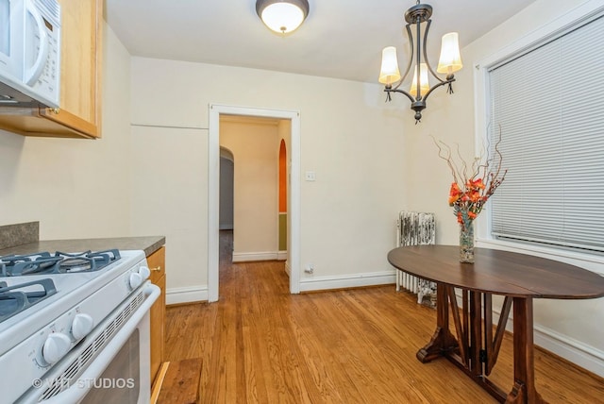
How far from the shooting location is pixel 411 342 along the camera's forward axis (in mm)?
2051

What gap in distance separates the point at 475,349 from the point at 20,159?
278cm

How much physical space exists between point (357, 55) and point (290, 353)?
2.75 metres

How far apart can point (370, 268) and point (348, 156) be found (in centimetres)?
143

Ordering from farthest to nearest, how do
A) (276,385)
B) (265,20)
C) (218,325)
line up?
(218,325), (265,20), (276,385)

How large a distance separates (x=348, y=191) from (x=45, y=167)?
2.69 meters

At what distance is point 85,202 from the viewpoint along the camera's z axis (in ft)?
6.26

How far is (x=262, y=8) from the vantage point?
1.87 meters

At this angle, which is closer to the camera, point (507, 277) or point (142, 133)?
point (507, 277)

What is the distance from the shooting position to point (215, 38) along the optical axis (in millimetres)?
2379

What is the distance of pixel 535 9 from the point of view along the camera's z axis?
1956 mm

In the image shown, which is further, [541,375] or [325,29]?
[325,29]

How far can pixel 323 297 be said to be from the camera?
2.98 meters

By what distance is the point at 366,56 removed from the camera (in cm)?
268

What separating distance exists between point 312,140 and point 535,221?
7.18 ft

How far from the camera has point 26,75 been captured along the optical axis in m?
0.83

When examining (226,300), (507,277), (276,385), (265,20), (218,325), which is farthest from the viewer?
(226,300)

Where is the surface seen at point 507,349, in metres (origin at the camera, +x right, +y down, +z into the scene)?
(1.51, 1.08, 1.94)

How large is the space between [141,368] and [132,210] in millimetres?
2069

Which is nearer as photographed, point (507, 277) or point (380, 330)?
point (507, 277)

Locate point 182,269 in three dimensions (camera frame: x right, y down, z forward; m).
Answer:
(-1.26, 0.71, 2.80)

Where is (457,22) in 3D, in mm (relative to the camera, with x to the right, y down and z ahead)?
(1271, -1472, 2166)

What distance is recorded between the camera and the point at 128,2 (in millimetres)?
1943
